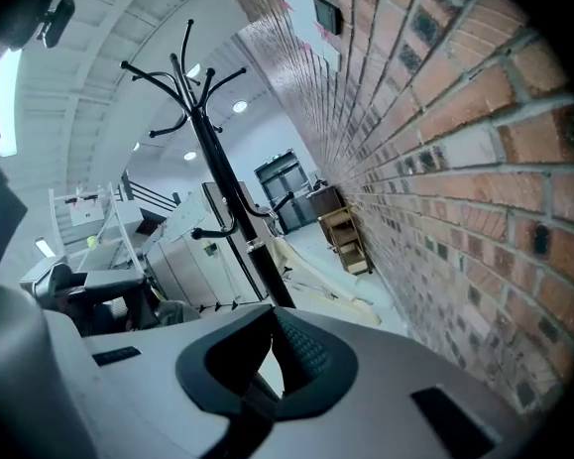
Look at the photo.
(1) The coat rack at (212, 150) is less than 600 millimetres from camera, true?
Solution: Yes
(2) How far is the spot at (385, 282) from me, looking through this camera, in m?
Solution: Approximately 1.211 metres.
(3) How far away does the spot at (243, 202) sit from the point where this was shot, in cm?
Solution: The camera is 34.1 centimetres from the spot at (243, 202).
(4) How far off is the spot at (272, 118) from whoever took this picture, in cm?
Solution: Roughly 504.8 centimetres from the viewpoint.
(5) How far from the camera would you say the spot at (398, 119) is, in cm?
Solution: About 27.8 centimetres.
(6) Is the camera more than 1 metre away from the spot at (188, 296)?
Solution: Yes
